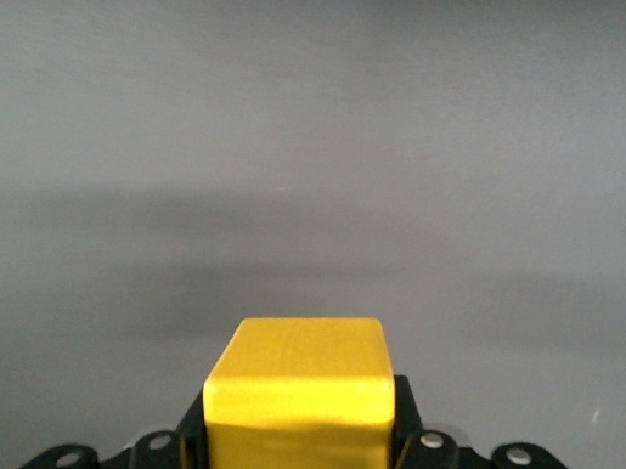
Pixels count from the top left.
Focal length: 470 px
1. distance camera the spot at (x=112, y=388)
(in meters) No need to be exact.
Around 0.39 meters.
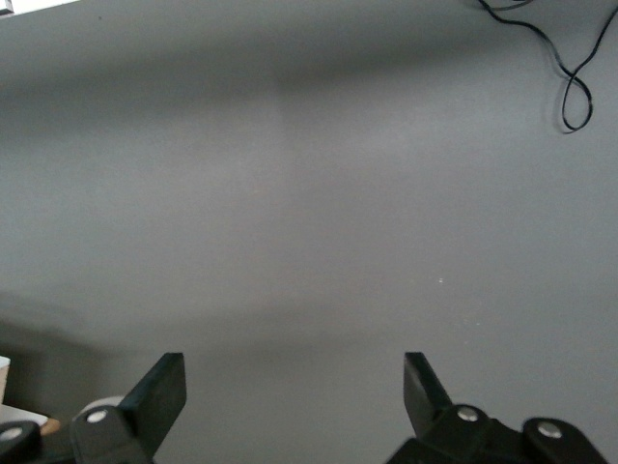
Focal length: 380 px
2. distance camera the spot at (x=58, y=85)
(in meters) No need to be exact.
Around 0.58 meters.
